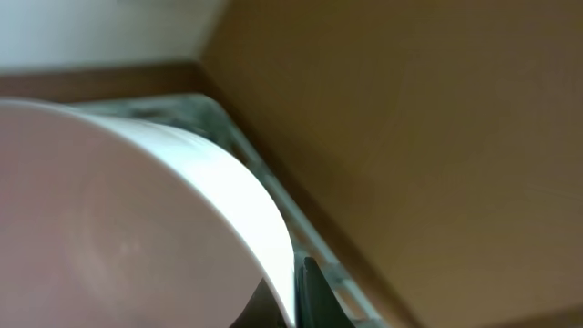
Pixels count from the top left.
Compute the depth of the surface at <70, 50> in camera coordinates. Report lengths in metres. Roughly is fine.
Approx. 0.45 metres
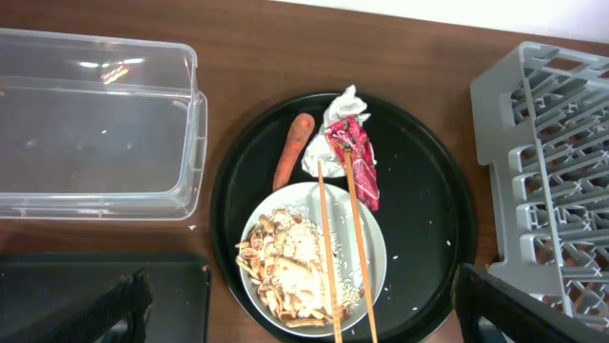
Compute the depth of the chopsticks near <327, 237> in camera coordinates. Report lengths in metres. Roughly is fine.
Approx. 0.40 metres
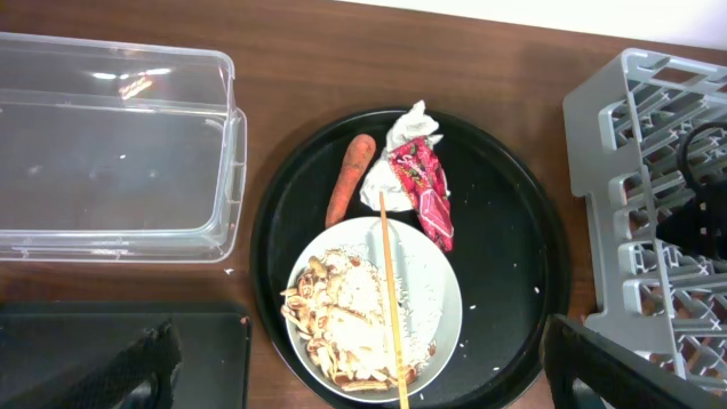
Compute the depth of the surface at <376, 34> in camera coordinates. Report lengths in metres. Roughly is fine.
Approx. 0.54 metres
